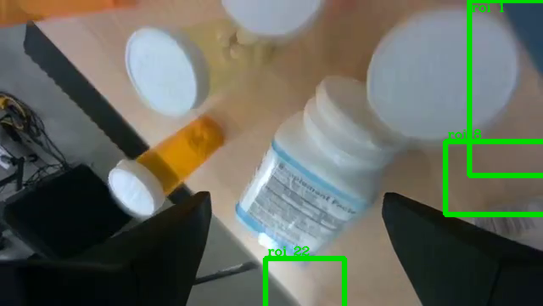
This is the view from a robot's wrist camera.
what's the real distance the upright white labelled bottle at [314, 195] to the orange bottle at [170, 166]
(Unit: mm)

Approx. 75 mm.

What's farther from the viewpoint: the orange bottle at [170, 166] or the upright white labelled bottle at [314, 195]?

The orange bottle.

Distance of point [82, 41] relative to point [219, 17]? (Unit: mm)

Approx. 91 mm.

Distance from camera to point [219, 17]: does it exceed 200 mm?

No.

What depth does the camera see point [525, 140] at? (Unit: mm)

Approx. 99 mm.

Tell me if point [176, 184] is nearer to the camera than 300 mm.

Yes.

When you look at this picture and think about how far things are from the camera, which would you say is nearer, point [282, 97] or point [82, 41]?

Point [282, 97].

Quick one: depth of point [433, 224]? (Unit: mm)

Approx. 78 mm.

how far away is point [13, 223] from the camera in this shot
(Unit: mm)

Approx. 1701 mm.

